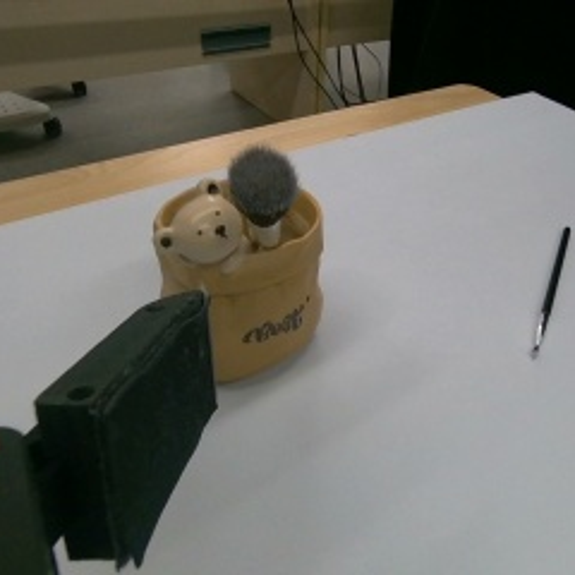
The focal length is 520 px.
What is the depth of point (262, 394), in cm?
26.3
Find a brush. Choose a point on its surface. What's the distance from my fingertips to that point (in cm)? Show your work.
Where the fingertips would meet: at (409, 321), depth ≈ 11.4 cm
Brush: at (264, 188), depth ≈ 17.1 cm
Forward = object depth - fingertip depth = 17.1 - 11.4 = 5.7 cm
Right of the fingertips ≈ -4.3 cm
Down from the fingertips ≈ -4.0 cm
Distance = √(forward² + right² + down²) = √(5.7² + (-4.3)² + (-4.0)²) = 8.2 cm
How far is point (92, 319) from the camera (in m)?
0.290
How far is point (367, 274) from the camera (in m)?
0.345
